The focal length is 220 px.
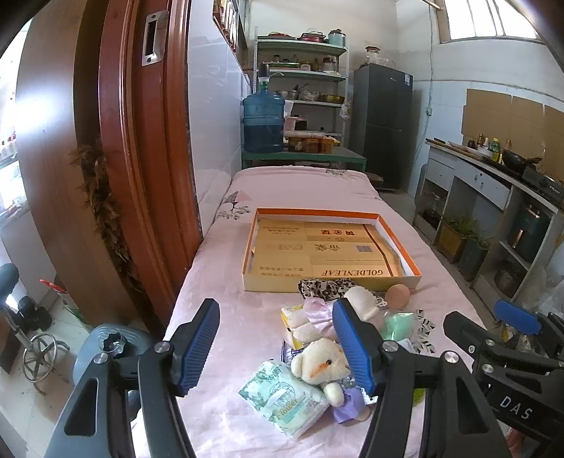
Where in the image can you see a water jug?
[262, 122]

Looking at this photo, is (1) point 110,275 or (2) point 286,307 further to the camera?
(1) point 110,275

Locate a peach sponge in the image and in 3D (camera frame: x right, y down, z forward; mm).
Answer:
(398, 291), at (175, 92, 293)

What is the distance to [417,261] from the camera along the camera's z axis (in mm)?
403

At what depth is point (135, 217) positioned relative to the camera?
0.345 metres

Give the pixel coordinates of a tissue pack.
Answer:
(283,397)

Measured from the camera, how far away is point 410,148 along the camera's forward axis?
2.233 meters

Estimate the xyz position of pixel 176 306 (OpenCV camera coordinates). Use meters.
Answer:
(-0.163, 0.117, 0.302)

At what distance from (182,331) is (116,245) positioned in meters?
0.425

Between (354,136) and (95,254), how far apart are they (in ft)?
8.484

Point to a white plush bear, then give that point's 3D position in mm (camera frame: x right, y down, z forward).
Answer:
(321,362), at (38, 124, 179)

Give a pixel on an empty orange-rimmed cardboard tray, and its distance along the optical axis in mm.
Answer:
[327, 251], 416 mm

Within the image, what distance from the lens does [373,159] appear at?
225.5 cm

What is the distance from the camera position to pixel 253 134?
1334 millimetres

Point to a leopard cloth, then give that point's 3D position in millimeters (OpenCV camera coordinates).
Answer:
[325,286], at (56, 73, 275)

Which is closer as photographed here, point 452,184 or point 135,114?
point 135,114

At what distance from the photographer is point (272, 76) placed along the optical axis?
2095 mm

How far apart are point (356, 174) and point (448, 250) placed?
1010mm

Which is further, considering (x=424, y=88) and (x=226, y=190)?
(x=424, y=88)

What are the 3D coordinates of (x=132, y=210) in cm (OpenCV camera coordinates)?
(-27.0, -3.9, 33.8)

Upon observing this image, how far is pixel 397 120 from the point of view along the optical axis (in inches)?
80.50

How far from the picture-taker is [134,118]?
0.266 meters

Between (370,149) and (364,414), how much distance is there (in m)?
2.466
